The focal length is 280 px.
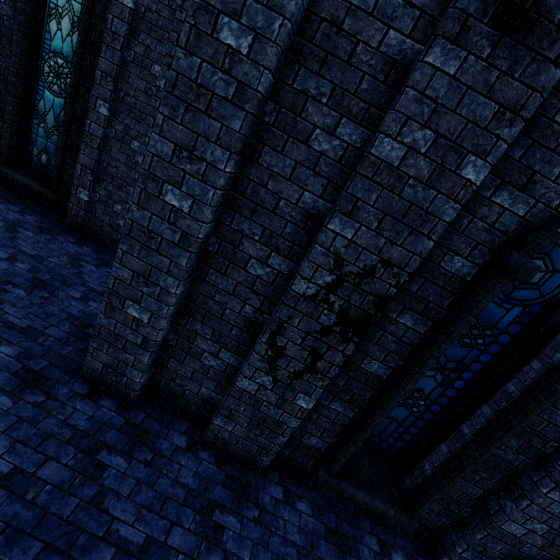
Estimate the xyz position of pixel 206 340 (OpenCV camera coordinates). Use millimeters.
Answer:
(-972, 809, 3725)

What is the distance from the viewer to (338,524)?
151 inches

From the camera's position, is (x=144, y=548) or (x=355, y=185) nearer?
(x=355, y=185)

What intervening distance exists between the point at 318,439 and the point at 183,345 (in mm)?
2311

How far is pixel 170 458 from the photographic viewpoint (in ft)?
11.7

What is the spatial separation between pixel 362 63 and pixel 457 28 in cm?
72

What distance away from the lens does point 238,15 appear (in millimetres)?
2305

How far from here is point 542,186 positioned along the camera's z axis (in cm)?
260

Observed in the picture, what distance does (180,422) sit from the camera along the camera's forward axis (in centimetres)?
402

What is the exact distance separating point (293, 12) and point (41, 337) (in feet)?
16.6

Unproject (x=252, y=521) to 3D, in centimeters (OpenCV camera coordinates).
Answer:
(-33, 292, 339)

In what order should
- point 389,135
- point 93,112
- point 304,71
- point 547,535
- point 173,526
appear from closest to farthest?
point 389,135
point 304,71
point 173,526
point 547,535
point 93,112

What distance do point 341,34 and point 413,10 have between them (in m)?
0.59

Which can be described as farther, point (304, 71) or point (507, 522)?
point (507, 522)

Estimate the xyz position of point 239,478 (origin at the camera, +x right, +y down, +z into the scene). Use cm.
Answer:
(-54, 265, 375)

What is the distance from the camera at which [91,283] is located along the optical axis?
5.60 metres

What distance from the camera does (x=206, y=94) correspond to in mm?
2527

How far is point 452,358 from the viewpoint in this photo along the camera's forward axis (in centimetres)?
374

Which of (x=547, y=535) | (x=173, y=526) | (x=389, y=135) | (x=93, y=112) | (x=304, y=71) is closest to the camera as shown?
(x=389, y=135)

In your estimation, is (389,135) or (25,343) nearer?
(389,135)

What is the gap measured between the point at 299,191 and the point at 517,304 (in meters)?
2.98

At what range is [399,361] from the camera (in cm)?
338

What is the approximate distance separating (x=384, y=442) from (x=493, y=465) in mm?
1361
